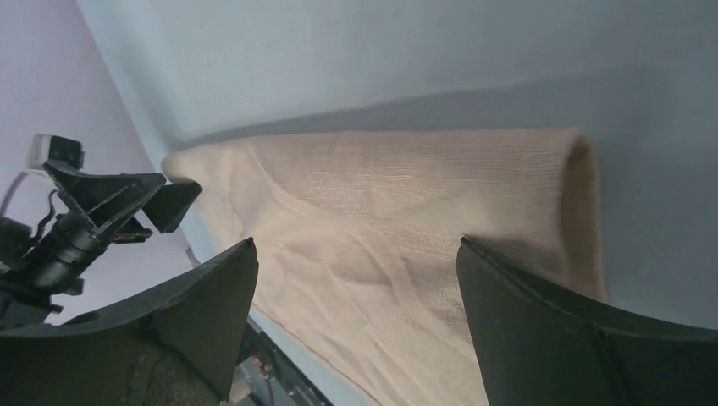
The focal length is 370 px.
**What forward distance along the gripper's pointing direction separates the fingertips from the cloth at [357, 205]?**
1.3 inches

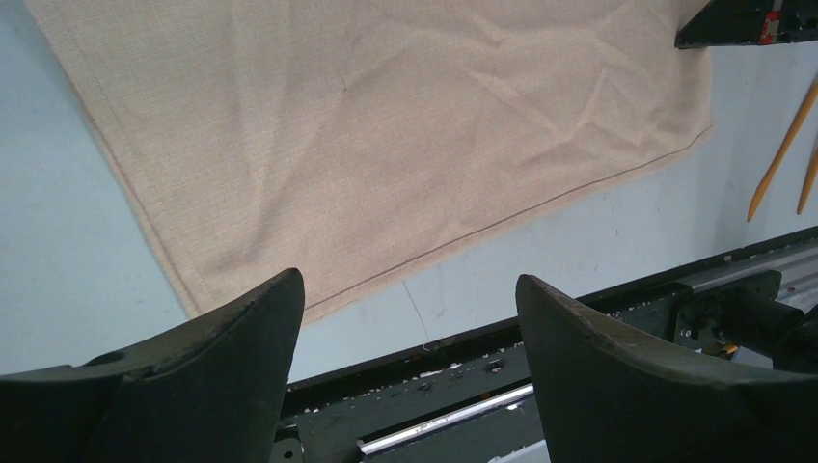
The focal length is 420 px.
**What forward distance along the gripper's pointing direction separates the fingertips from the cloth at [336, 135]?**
5.4 inches

